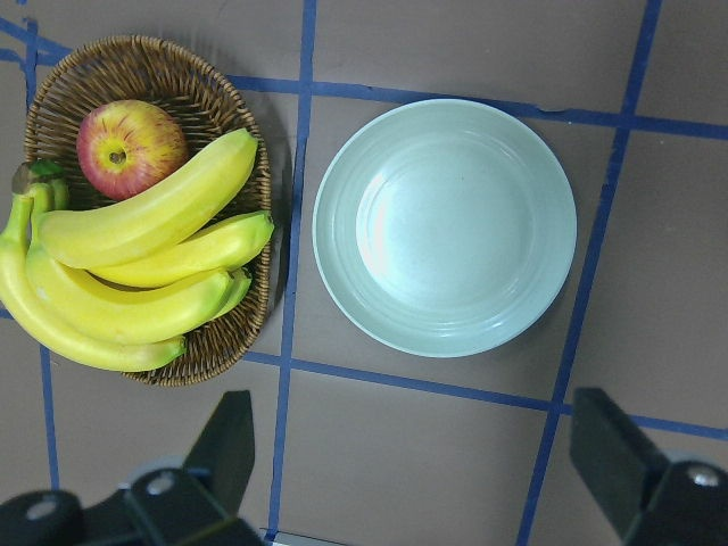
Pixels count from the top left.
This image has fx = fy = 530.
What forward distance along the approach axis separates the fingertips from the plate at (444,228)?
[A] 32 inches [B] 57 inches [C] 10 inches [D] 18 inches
[C] 10 inches
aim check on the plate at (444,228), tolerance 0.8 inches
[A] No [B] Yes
[A] No
